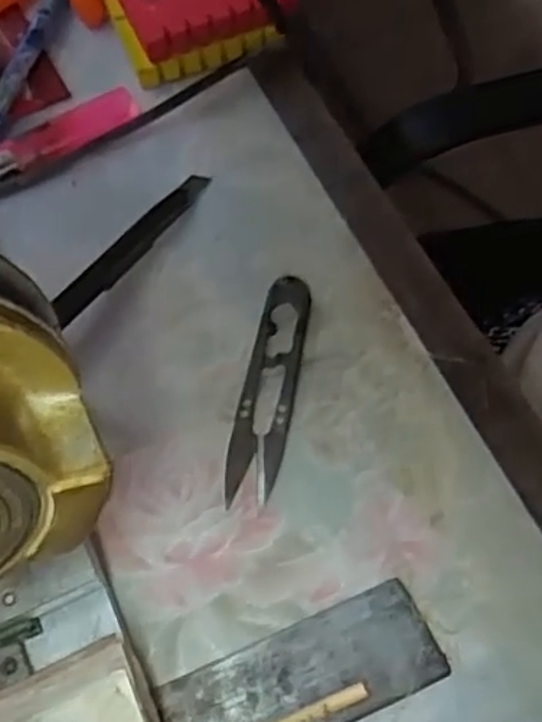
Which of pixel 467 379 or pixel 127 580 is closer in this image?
pixel 127 580

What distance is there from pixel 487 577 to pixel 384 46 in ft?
3.665

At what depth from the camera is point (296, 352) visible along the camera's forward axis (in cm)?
34.0

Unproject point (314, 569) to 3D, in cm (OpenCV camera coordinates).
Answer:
(1.7, 7.9, 30.4)

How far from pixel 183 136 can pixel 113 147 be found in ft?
0.115

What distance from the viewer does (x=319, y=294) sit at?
363 millimetres

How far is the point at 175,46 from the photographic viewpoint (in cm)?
41.7

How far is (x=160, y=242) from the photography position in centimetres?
37.7

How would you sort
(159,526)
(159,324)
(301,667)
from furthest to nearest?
(159,324), (159,526), (301,667)

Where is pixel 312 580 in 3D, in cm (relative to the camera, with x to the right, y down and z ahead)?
(1.5, 8.2, 30.3)

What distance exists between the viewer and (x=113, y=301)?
364mm

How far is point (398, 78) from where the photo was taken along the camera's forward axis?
1307 millimetres

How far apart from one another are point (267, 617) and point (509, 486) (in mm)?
106

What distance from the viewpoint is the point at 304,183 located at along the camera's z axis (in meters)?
0.392

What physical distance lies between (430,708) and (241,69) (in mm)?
310

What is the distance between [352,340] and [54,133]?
178mm

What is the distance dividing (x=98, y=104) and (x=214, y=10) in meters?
0.074

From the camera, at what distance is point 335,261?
370 millimetres

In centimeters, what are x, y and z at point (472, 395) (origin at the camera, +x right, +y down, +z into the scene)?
(8.3, 1.4, 33.9)

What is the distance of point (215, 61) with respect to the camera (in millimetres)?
432

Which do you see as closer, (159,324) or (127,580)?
(127,580)

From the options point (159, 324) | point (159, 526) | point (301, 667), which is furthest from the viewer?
point (159, 324)

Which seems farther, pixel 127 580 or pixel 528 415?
pixel 528 415
